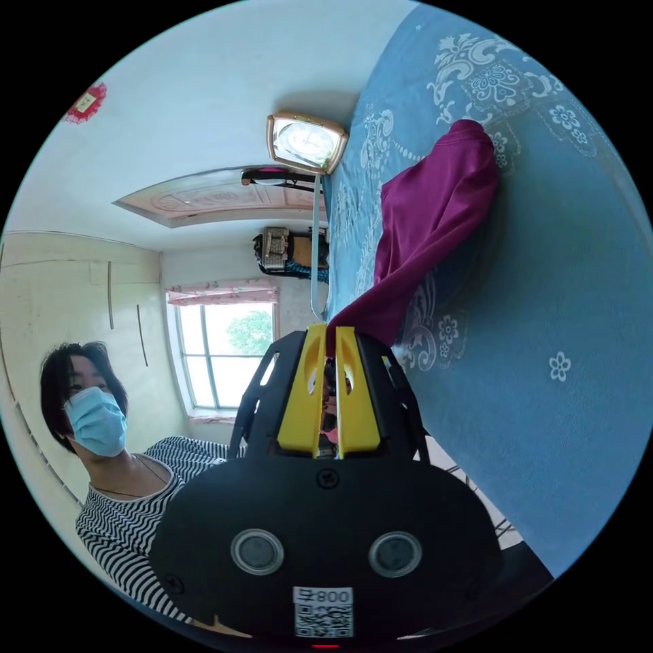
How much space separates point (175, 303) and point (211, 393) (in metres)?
3.043

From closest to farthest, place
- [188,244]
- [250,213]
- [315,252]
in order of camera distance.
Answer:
[315,252] → [250,213] → [188,244]

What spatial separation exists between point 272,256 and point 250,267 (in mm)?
1371

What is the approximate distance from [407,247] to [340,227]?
3.019 feet

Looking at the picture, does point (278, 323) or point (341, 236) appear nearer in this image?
point (341, 236)

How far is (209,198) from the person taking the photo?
1945 mm

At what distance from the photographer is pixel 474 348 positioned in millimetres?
282

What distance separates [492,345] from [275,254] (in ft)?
12.076

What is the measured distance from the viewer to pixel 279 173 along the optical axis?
144.8 centimetres

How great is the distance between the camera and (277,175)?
57.57 inches

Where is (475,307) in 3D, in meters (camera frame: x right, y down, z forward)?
(0.259, -0.046, 0.279)

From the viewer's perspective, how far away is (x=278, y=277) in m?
4.601

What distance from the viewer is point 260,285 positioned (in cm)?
453.4

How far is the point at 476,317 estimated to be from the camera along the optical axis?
277 mm

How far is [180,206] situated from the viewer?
6.448 feet

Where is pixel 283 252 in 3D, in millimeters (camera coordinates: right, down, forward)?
(-872, -1537, 3345)

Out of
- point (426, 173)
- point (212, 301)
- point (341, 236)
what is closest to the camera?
point (426, 173)

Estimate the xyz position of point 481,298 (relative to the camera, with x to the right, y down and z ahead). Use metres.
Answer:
(0.261, -0.061, 0.263)

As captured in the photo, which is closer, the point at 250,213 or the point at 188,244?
the point at 250,213

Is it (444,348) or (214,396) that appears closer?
(444,348)

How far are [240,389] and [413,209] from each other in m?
6.011

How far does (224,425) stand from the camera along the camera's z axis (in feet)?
16.639

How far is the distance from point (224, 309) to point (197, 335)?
48.45 inches
